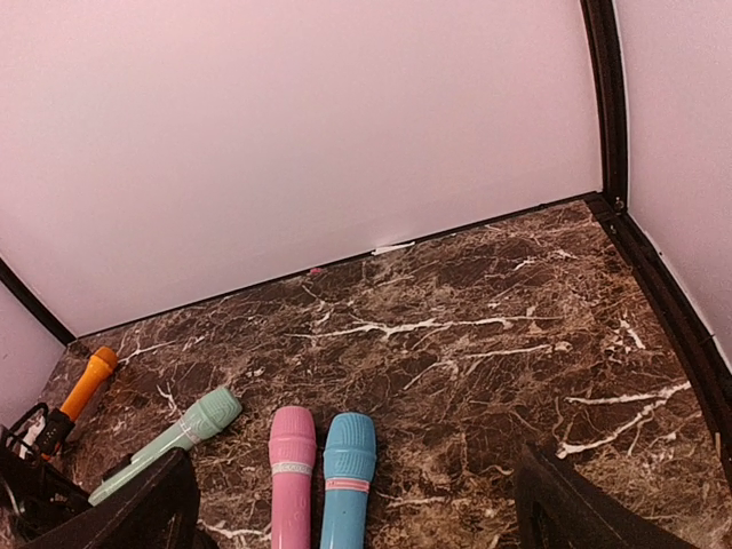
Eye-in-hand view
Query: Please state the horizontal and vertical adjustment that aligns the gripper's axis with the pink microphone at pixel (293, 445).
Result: 5.6 centimeters to the left; 18.7 centimeters down
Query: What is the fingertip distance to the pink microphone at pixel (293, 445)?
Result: 25.6 centimeters
